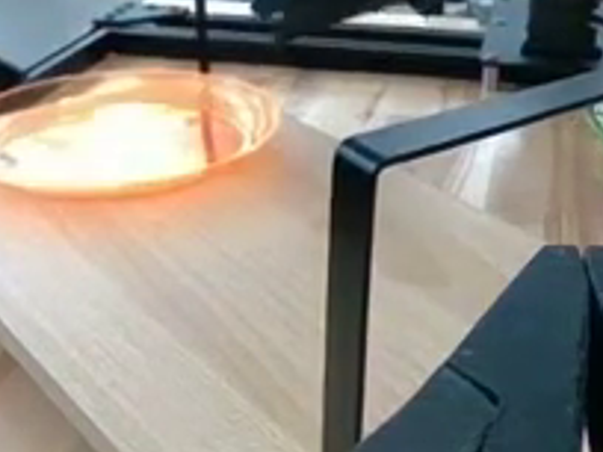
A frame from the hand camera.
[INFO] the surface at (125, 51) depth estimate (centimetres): 81
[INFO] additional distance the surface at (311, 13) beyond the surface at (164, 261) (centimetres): 15
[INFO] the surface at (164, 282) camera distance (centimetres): 40
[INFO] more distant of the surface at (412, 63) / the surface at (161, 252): surface at (412, 63)
